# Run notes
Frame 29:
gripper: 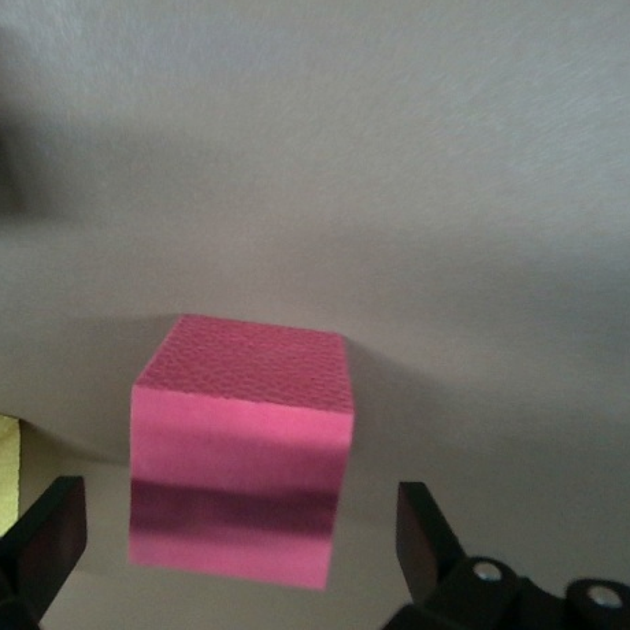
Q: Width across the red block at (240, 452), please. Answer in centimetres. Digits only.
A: 5.5
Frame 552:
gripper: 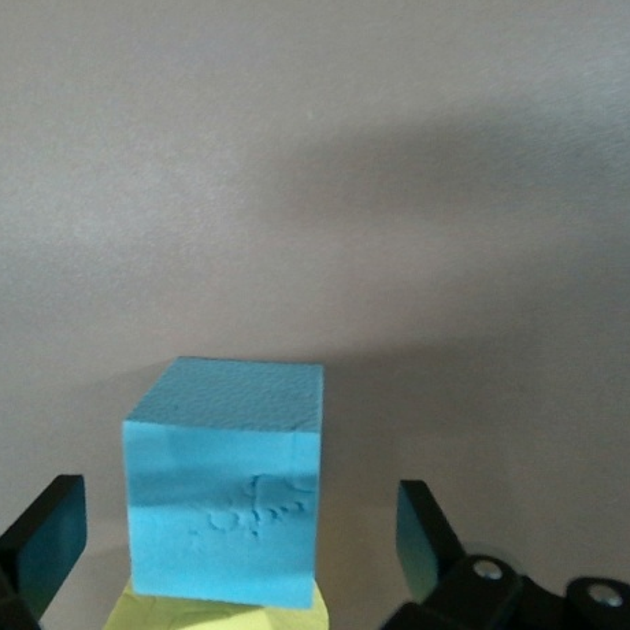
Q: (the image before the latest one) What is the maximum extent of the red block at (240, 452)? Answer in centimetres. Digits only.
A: 8.0
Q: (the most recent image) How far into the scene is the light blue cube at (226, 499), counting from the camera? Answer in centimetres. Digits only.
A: 16.1
